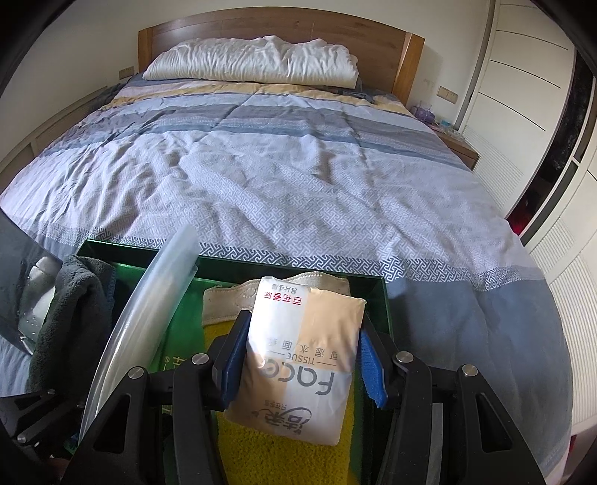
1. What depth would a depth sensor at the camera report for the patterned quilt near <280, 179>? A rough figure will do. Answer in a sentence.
The z-distance from the camera to the patterned quilt near <280, 179> is 300 millimeters.
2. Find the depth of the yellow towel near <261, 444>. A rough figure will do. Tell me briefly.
The yellow towel near <261, 444> sits 102 millimeters from the camera.
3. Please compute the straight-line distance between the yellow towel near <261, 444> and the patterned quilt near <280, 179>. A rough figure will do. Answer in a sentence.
From the yellow towel near <261, 444> to the patterned quilt near <280, 179> it is 290 millimeters.
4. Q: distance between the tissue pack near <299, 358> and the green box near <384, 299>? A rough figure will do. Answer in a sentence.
The 3D distance between the tissue pack near <299, 358> and the green box near <384, 299> comes to 105 millimeters.
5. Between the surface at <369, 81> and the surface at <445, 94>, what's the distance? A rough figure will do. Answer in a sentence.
A string stretched from the surface at <369, 81> to the surface at <445, 94> would measure 594 millimeters.
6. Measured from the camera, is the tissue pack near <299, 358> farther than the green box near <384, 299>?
No.
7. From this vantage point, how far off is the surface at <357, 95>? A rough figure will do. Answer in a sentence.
The distance from the camera to the surface at <357, 95> comes out to 826 millimeters.
